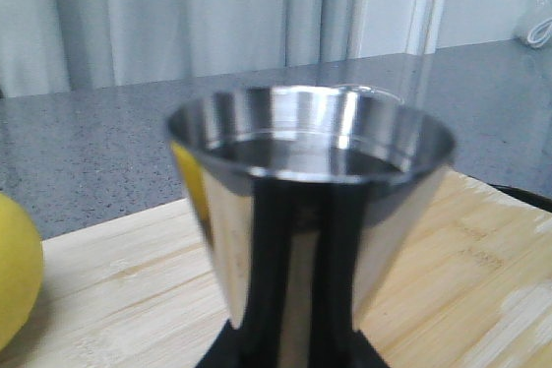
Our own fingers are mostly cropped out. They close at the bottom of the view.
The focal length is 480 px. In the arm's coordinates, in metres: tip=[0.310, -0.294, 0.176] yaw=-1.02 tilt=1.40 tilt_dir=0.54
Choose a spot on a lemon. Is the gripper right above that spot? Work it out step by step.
Lemon: at (10, 265)
Spot straight below the gripper: (290, 353)
Gap right in the picture: about -0.089 m
Gap up in the picture: about 0.046 m
Picture right, in the arm's axes = (cos(yaw), sin(yaw)) = (cos(-1.02), sin(-1.02)) = (0.523, -0.852)
Picture up, in the arm's axes = (-sin(yaw), cos(yaw)) = (0.852, 0.523)
Move = gap right * picture right + gap up * picture up = -0.089 * (0.523, -0.852) + 0.046 * (0.852, 0.523) = (-0.007, 0.100) m
New position = tip + move = (0.310, -0.294) + (-0.007, 0.100) = (0.303, -0.194) m
Distance to move = sqrt((-0.007)^2 + 0.100^2) = 0.100 m
Lined up (within 0.02 m)? 0.100 >= 0.02, so no
